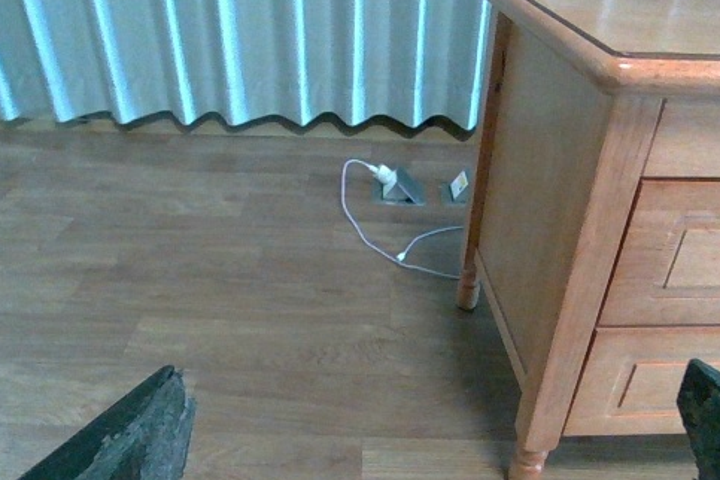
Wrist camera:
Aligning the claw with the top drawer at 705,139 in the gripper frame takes 24 cm right and 6 cm down.
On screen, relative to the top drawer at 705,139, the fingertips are lower.
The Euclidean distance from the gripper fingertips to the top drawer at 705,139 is 42 cm.
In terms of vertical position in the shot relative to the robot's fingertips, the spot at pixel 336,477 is further down.
